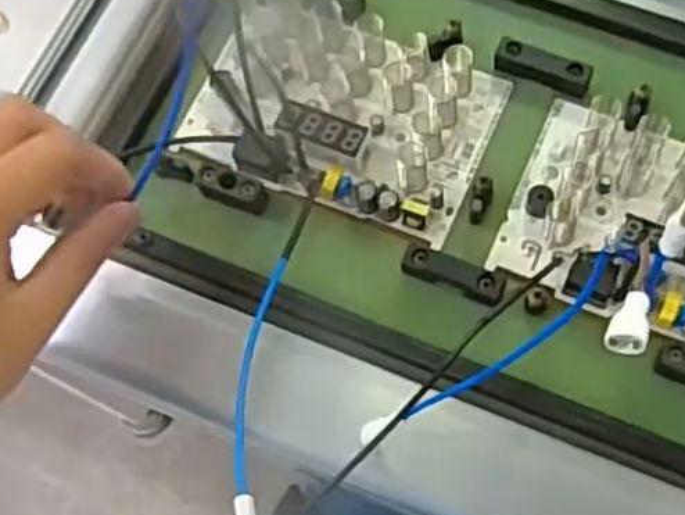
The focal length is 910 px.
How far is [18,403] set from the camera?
1188 mm

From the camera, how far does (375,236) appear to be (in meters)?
0.406

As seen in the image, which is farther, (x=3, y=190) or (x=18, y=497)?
(x=18, y=497)

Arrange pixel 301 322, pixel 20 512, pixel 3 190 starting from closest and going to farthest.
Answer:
pixel 3 190 → pixel 301 322 → pixel 20 512

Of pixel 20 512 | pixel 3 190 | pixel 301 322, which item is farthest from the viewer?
pixel 20 512

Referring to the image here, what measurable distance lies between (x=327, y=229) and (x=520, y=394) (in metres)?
0.114

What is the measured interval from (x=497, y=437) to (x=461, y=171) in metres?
0.125

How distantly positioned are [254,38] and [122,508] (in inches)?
33.87

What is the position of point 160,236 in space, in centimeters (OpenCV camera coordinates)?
(-7.9, -0.9, 40.4)

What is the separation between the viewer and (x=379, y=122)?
0.419m

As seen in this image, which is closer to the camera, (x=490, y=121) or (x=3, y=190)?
(x=3, y=190)

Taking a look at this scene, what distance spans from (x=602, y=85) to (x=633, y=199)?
0.056 metres

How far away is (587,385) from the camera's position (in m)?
0.366

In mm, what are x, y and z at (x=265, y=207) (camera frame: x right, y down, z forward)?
(-34, -22, 413)

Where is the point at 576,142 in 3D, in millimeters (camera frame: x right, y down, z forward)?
(106, -52, 405)

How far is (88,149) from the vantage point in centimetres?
32.1

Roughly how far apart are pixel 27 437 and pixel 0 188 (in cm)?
96.1

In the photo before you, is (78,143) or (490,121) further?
(490,121)

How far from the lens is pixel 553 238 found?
1.292 feet

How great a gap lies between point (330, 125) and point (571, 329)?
139 millimetres

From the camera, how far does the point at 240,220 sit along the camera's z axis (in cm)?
41.3

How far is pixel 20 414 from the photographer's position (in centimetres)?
118.8

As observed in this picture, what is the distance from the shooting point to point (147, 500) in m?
1.151
